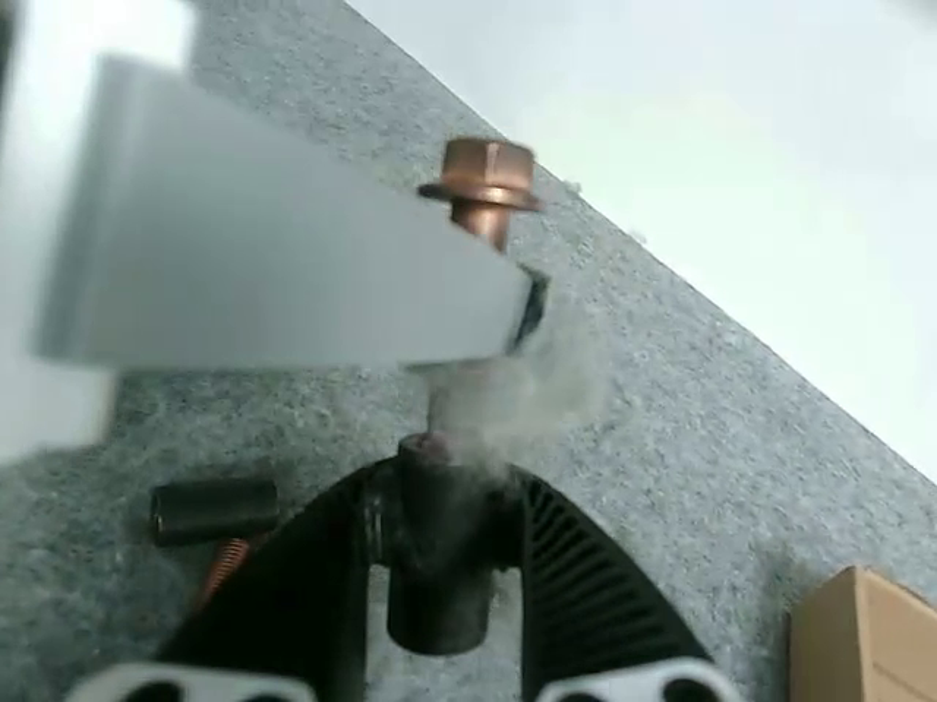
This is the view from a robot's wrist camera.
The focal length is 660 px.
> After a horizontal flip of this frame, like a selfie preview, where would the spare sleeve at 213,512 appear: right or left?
Right
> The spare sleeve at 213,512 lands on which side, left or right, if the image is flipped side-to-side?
Right
